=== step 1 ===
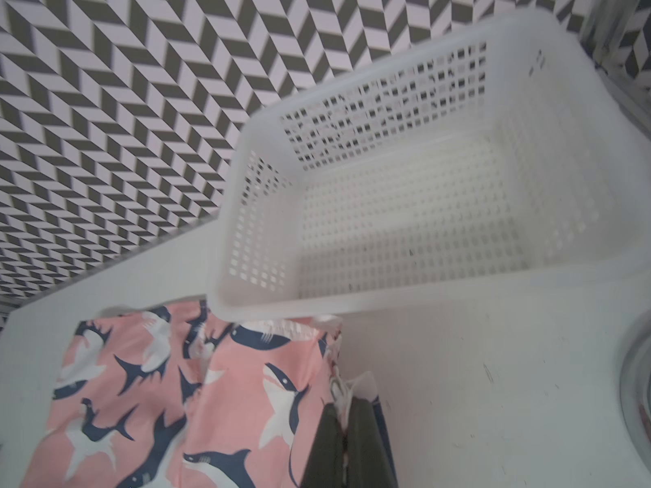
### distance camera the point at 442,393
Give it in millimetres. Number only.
253

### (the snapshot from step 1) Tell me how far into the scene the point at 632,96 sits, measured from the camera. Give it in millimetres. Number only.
328

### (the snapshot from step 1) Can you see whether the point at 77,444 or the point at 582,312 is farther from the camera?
point at 77,444

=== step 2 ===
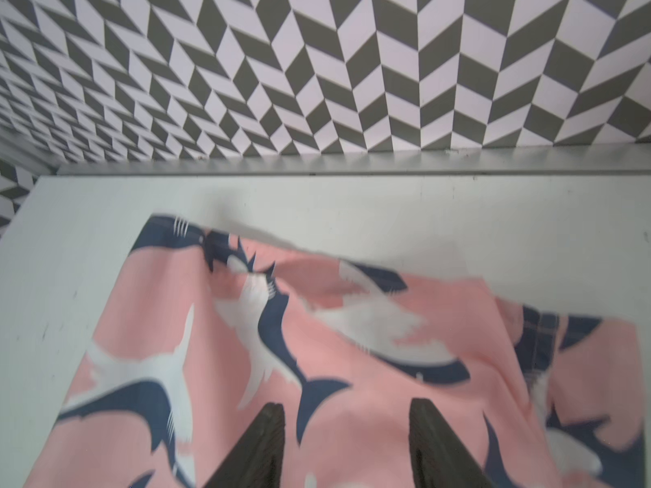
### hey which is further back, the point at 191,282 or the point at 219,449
point at 191,282

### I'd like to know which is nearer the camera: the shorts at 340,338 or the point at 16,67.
shorts at 340,338

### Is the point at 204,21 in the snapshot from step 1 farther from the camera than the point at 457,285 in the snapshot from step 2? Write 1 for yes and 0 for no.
1

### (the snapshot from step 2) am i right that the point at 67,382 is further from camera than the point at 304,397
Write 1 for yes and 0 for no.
1

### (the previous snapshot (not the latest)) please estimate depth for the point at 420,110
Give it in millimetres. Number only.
356

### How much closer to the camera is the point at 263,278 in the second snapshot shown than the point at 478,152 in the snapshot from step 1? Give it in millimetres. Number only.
118

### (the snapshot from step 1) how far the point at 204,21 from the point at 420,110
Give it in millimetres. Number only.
264

